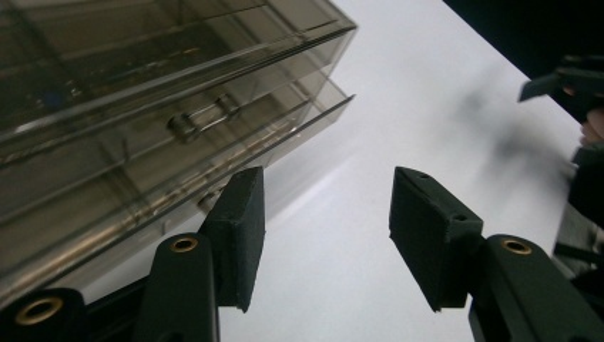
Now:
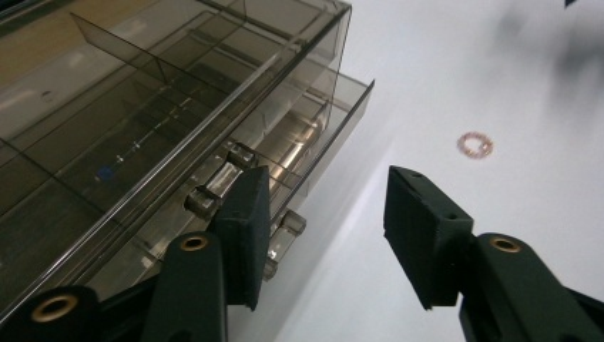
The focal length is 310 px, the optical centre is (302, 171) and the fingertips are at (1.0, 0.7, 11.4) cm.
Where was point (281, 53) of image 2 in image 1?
[283, 40]
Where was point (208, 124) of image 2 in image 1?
[206, 68]
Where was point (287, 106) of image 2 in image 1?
[271, 87]
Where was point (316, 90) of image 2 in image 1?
[303, 86]
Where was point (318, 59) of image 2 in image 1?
[314, 58]
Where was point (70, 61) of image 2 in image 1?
out of view
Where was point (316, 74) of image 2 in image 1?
[308, 72]
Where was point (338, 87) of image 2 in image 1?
[322, 90]
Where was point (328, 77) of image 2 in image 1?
[317, 78]
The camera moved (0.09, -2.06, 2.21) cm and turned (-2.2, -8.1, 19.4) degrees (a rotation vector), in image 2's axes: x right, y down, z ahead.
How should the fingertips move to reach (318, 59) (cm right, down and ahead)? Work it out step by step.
Same point in image 1: (314, 58)
Lens distortion: small
With the camera's turn undone = (314, 58) rotated by (2.2, 8.1, -19.4) degrees = (317, 39)
Disparity in y = 39 - 59 = -20 px
Pixels from centre = 39 - 171 = -132 px
Depth = (focal length * move down - pixels from centre * move ahead) / disparity = (310 * (-2.06) - (-132) * 2.21) / (-20) = (-638.6 - (-291.72)) / (-20) = -346.88 / (-20) = 17.3 cm
Right of the camera = (x - centre x) * depth / focal length = (318 - 302) * 17.3 / 310 = 0.9 cm
Down from the camera = (y - centre y) * depth / focal length = (59 - 171) * 17.3 / 310 = -6.3 cm
From the fingertips = (right, down, depth) - fingertips = (0.9, -6.3, 17.3) - (1.0, 0.7, 11.4) = (-0.1, -7.0, 5.9) cm
Between the fingers? no
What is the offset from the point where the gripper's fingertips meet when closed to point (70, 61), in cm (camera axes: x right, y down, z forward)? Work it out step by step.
Same point in image 1: out of view, so can't triangulate
Estimated depth: about 17.5 cm
Right of the camera = (x - centre x) * depth / focal length = (70 - 302) * 17.5 / 310 = -13.1 cm
Down from the camera = (y - centre y) * depth / focal length = (61 - 171) * 17.5 / 310 = -6.2 cm
From the fingertips = (right, down, depth) - fingertips = (-13.1, -6.2, 17.5) - (1.0, 0.7, 11.4) = (-14.1, -6.9, 6.1) cm
Between the fingers? no
